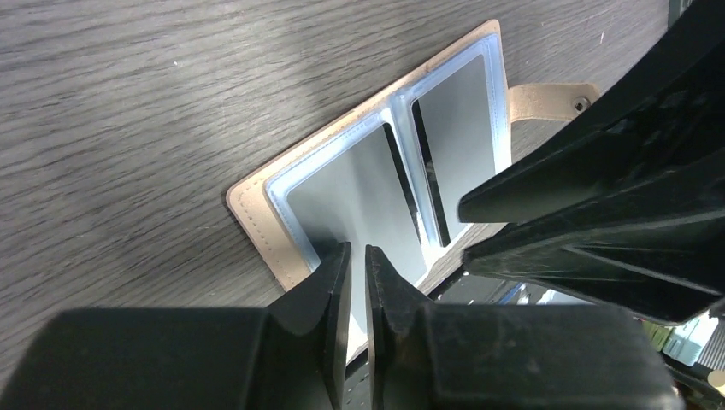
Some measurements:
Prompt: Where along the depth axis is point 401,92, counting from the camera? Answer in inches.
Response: 6.0 inches, roughly.

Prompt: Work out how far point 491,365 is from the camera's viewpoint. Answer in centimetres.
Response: About 3.1 centimetres from the camera.

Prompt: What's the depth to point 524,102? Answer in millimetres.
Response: 207 millimetres from the camera.

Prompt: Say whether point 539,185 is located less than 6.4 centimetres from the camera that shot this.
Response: No.

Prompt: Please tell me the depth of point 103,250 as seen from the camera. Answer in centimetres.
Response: I'd estimate 10.2 centimetres.

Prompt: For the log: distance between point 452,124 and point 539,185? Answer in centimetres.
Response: Roughly 5.0 centimetres in a straight line.

